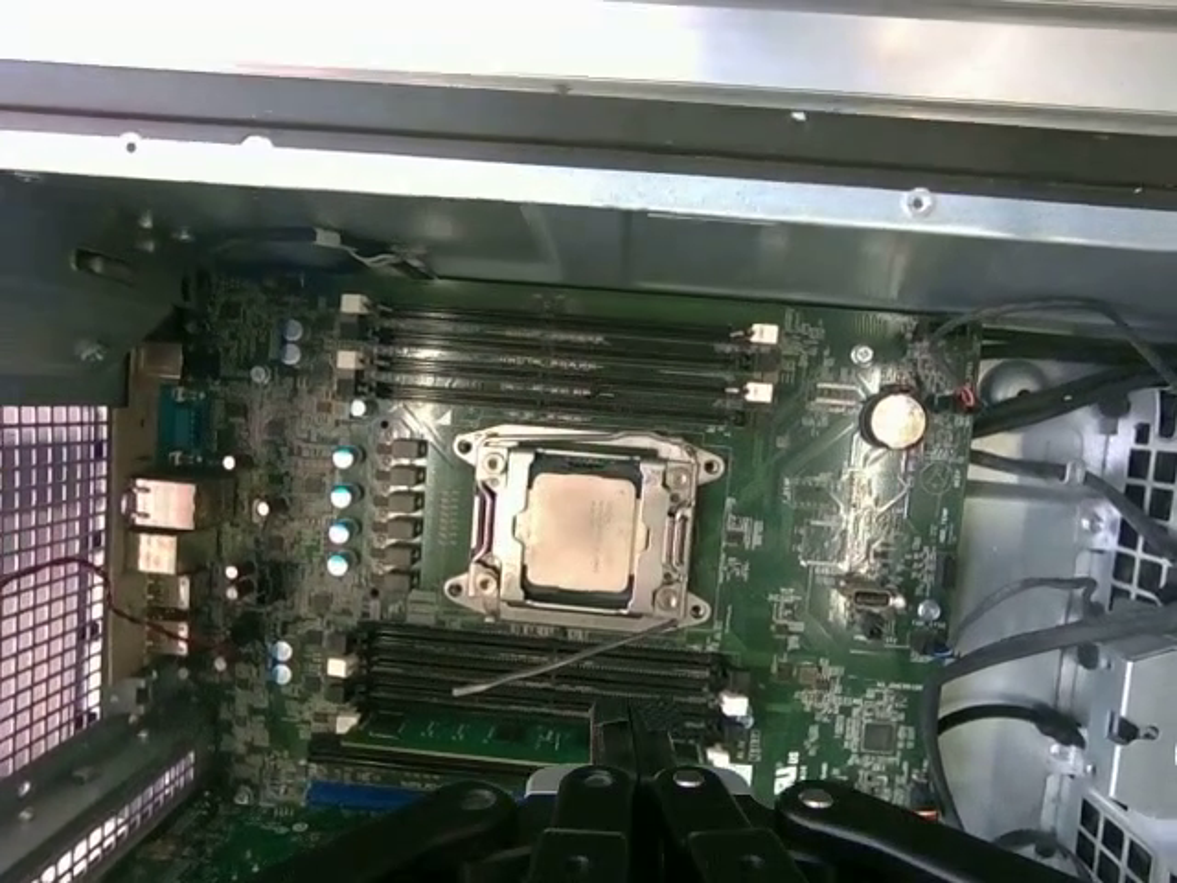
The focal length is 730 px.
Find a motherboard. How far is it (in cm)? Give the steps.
Position in the image: (444, 486)
Opposite edges: (129, 543), (954, 589)
Size in pixels = √((954 - 129)² + (589 - 543)²) = 826 px
Physical size ≈ 30.7 cm
Distance from the camera = focal length · physical size / size in pixels = 730 · 30.7 / 826 = 27.1 cm
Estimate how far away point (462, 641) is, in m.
0.287
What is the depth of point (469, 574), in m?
0.283
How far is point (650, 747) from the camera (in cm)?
13.3
